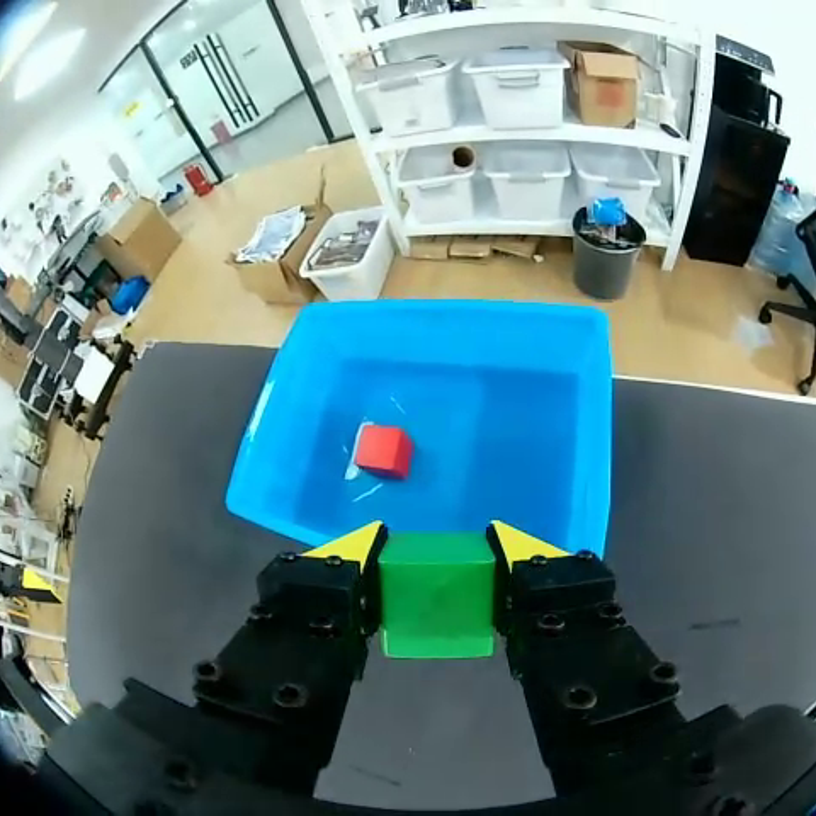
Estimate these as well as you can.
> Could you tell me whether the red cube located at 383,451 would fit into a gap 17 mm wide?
No
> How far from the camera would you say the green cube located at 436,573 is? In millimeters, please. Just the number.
86
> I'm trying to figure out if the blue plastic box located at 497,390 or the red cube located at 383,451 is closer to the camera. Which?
red cube
